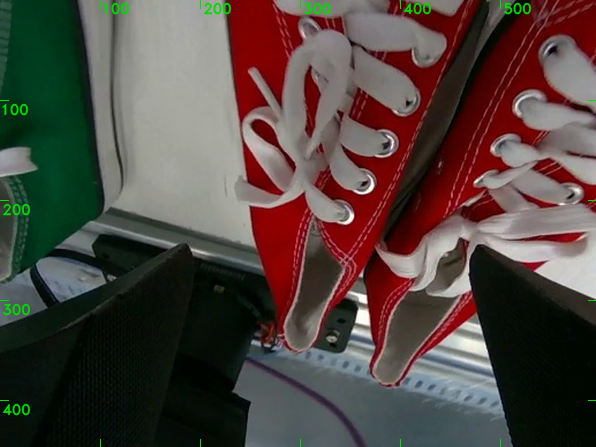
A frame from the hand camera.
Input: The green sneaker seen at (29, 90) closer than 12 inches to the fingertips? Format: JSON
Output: {"result": true}
